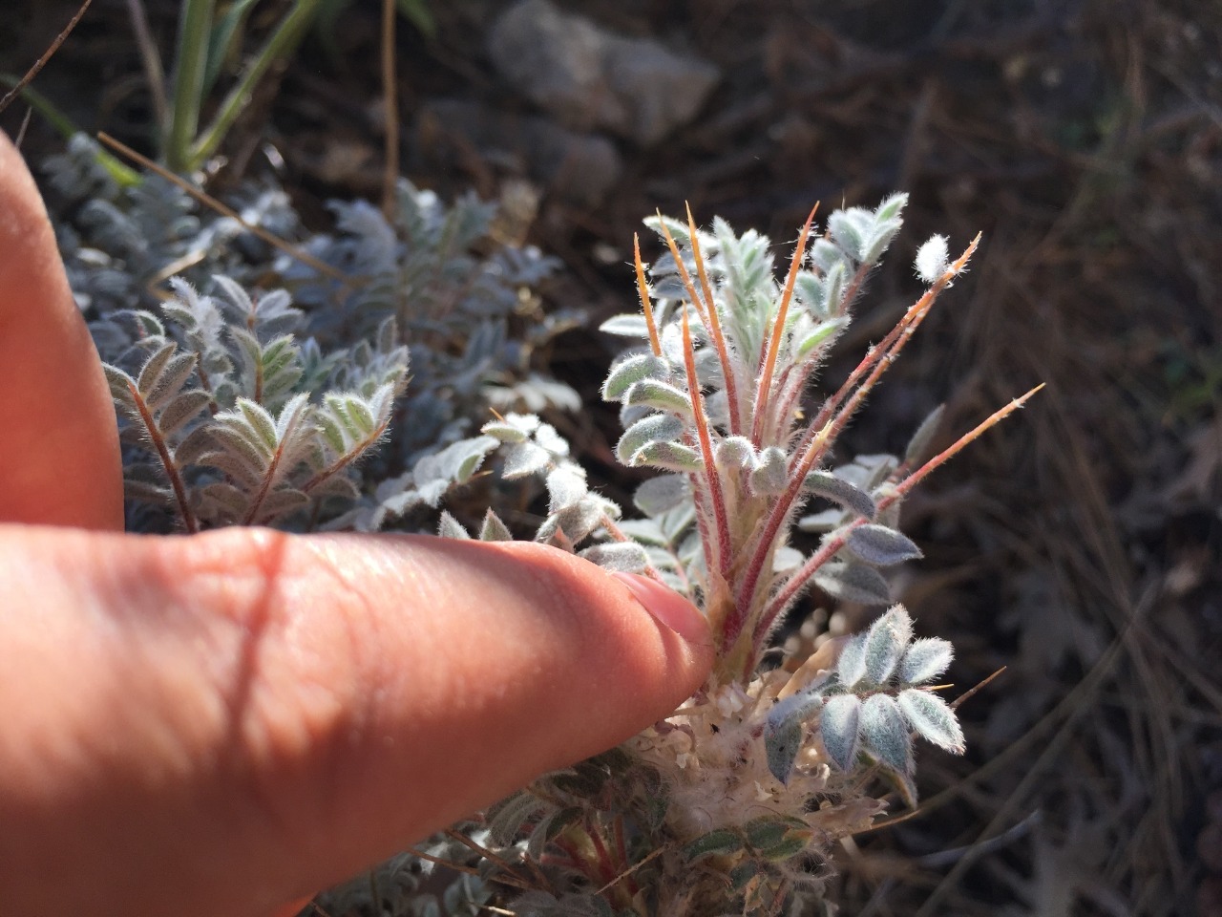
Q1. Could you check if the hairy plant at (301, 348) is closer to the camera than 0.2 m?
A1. yes

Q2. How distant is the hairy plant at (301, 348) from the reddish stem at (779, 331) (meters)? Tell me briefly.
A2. That's roughly 0.052 m.

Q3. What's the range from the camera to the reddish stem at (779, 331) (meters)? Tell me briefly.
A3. I'd estimate 0.117 m.

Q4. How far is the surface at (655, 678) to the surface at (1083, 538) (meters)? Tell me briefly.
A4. About 0.107 m, straight-line.

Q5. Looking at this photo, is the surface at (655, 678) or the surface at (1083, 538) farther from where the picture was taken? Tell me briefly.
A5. The more distant is the surface at (1083, 538).

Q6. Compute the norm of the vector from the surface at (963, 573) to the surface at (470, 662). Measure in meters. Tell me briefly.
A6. Straight line: 0.110 m.

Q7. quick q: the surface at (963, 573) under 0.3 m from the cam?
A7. yes

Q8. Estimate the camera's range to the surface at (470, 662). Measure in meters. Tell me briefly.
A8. It's roughly 0.098 m from the lens.

